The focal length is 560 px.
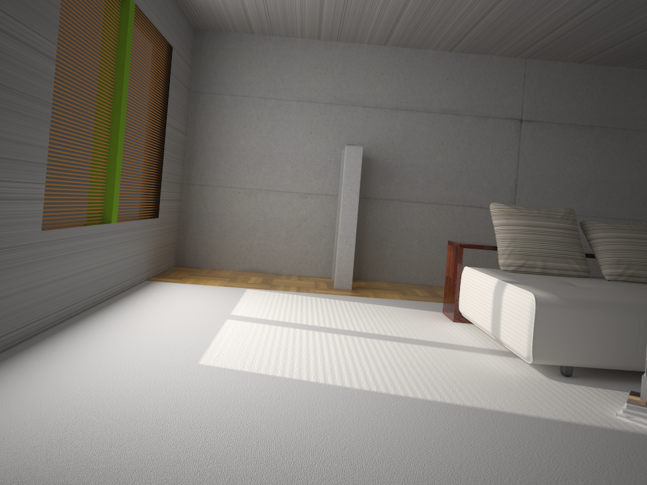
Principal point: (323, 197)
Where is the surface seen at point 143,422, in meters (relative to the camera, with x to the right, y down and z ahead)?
(-0.76, 0.95, 2.35)

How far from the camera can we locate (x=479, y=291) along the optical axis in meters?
4.47

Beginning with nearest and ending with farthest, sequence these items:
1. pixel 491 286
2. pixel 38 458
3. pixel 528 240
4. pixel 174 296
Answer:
1. pixel 38 458
2. pixel 491 286
3. pixel 528 240
4. pixel 174 296

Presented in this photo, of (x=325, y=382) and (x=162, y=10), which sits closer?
(x=325, y=382)

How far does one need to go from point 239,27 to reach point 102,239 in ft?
12.2

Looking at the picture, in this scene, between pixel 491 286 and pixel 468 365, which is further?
pixel 491 286

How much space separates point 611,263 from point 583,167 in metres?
3.16

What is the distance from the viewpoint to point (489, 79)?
751 centimetres

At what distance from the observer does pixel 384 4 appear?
19.5 ft

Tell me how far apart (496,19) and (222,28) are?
11.2ft

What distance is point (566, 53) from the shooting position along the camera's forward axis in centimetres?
715

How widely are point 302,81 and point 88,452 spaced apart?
5948 millimetres

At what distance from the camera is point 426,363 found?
11.9 ft

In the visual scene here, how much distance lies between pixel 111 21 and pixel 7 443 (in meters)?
3.67

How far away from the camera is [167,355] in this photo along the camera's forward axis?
334 centimetres

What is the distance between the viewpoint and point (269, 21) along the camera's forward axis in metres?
6.82

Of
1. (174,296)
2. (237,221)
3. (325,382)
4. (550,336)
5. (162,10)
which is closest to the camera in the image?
(325,382)

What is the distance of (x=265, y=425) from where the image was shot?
2.43 meters

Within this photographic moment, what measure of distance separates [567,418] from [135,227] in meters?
4.12

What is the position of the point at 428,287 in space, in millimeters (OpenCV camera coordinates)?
(1372, 1164, 7285)

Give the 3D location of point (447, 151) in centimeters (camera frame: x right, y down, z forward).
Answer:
(166, -62, 749)

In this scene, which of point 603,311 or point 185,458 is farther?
point 603,311

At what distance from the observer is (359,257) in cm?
744
